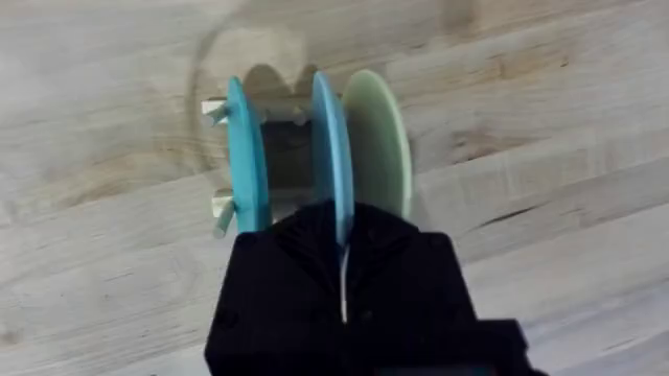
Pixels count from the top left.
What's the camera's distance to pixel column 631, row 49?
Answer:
Roughly 31.2 centimetres from the viewpoint.
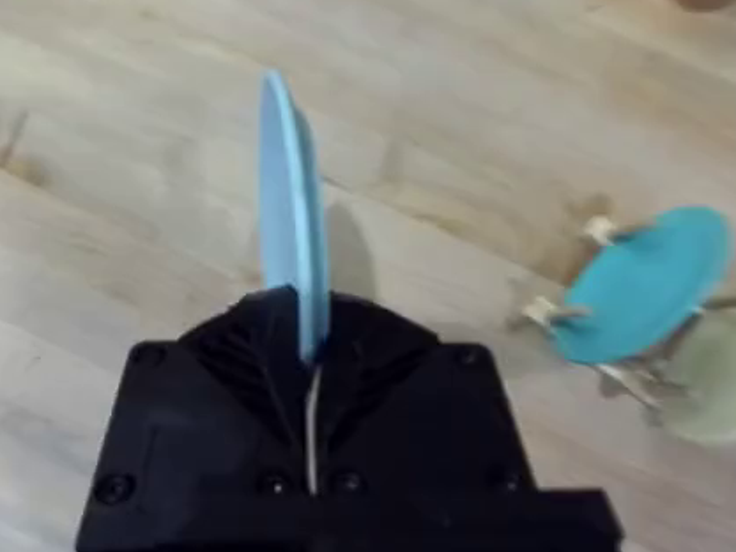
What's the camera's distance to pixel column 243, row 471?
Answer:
Roughly 11.9 centimetres from the viewpoint.
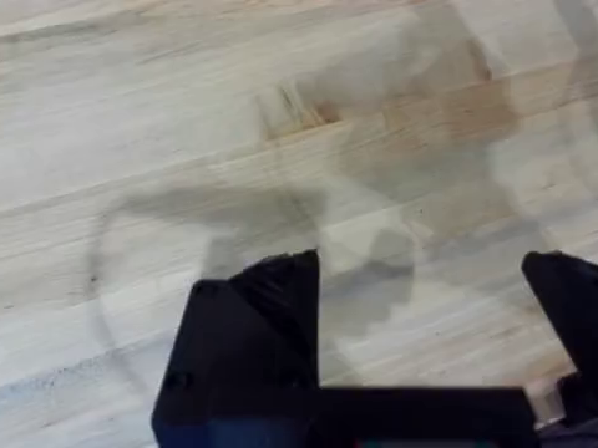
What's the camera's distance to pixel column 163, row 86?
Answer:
Roughly 40.4 centimetres from the viewpoint.
